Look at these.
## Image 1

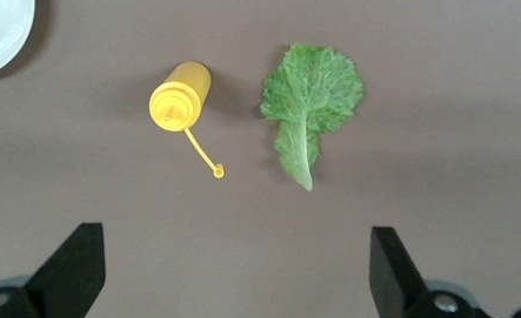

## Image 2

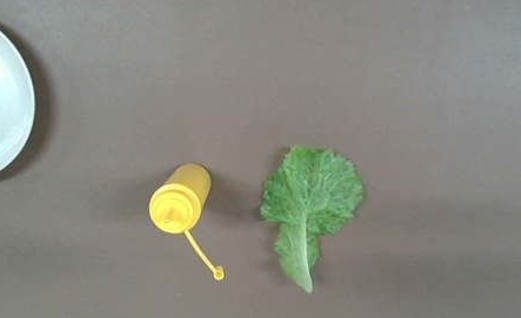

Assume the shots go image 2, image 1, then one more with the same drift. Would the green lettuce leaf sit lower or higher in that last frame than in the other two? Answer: higher
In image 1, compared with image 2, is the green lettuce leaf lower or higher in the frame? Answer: higher
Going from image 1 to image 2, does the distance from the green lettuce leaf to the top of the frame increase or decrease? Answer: increase
